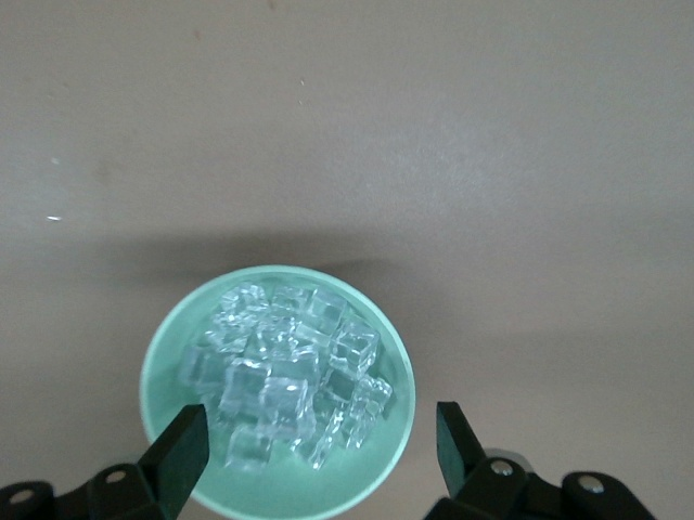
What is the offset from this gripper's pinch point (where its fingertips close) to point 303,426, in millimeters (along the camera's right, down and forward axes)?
(-15, 33, 73)

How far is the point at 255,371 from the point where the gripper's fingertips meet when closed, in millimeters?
80

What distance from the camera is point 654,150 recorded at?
243 mm

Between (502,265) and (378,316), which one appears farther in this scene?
(502,265)

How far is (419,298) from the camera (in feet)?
0.83

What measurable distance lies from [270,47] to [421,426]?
24.3 centimetres

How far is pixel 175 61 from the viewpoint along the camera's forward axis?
23.4cm

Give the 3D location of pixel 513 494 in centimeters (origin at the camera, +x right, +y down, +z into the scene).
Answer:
(3.8, 5.4, 9.6)

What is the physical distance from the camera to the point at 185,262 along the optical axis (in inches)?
9.78

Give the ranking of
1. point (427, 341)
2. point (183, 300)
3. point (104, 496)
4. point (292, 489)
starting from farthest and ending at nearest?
point (427, 341)
point (292, 489)
point (183, 300)
point (104, 496)

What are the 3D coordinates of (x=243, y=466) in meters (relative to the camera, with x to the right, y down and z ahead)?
(-0.060, 0.115, 0.235)

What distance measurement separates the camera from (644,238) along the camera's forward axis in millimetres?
249

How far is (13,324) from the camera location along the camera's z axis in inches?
9.90

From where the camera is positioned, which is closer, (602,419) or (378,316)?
(378,316)

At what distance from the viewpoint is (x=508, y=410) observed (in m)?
0.26

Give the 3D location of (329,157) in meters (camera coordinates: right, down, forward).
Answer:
(-0.012, -0.060, 0.242)

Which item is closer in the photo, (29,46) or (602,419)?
(29,46)

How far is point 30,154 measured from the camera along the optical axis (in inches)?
9.42

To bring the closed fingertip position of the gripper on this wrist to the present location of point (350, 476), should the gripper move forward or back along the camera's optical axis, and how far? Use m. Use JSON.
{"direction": "forward", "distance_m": 0.059}

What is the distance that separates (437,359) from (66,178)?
24.4 centimetres

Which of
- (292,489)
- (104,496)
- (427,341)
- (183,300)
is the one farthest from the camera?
(427,341)

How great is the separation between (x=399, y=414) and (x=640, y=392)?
0.16 metres

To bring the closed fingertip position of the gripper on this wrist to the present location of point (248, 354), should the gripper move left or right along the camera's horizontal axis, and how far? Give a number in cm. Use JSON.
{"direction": "left", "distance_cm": 4.5}

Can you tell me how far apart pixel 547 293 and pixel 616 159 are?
0.09 meters

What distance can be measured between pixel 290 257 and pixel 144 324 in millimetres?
98

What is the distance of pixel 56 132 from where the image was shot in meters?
0.24

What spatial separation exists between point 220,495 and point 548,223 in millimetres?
238
